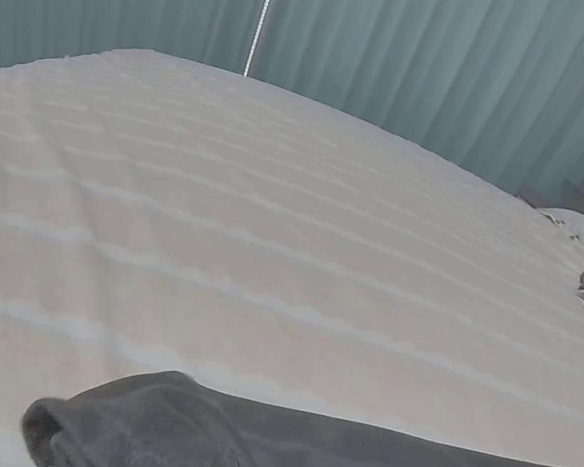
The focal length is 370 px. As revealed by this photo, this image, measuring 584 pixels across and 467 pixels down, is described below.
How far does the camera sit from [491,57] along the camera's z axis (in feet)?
4.78

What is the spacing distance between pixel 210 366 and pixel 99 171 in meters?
0.24

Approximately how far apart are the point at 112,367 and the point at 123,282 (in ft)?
0.22

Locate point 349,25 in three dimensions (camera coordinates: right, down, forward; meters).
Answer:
(0.232, -0.820, 1.455)

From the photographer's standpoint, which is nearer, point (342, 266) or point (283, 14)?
point (342, 266)

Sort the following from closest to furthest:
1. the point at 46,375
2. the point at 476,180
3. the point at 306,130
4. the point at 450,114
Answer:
the point at 46,375 < the point at 306,130 < the point at 476,180 < the point at 450,114

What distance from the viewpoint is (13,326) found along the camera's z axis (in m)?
0.16

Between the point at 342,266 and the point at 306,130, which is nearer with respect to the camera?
the point at 342,266

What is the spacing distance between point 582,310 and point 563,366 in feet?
1.05

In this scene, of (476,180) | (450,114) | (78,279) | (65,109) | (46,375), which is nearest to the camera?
(46,375)

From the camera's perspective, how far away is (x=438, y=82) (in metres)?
1.53

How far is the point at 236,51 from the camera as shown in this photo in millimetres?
1512

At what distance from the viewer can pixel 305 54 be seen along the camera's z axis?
151.5 cm

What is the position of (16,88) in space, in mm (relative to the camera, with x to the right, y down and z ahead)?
(-407, -256, 498)

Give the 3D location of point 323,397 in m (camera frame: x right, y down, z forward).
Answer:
(0.019, 0.091, 0.198)

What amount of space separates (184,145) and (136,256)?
0.25 metres

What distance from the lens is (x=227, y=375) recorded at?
18.6cm

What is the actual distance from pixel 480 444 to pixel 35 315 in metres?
0.29

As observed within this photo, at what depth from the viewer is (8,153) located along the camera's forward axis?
1.019 feet

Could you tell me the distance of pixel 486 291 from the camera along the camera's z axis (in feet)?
1.44

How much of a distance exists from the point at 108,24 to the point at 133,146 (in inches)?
56.76

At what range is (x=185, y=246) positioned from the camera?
274 millimetres

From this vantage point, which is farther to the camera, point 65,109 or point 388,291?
point 65,109
